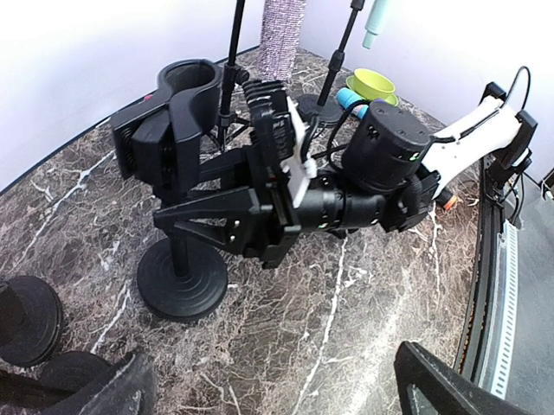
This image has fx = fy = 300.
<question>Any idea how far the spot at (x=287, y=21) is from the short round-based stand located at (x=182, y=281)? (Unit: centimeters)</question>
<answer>29.2 centimeters or so.</answer>
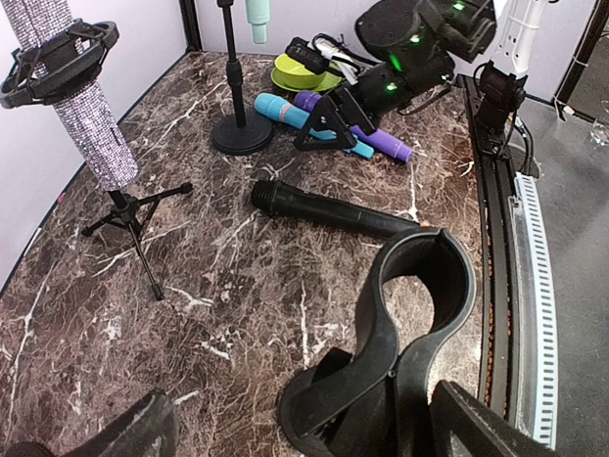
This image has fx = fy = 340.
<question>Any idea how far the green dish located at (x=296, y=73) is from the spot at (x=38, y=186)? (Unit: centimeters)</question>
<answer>52.5 centimeters or so.</answer>
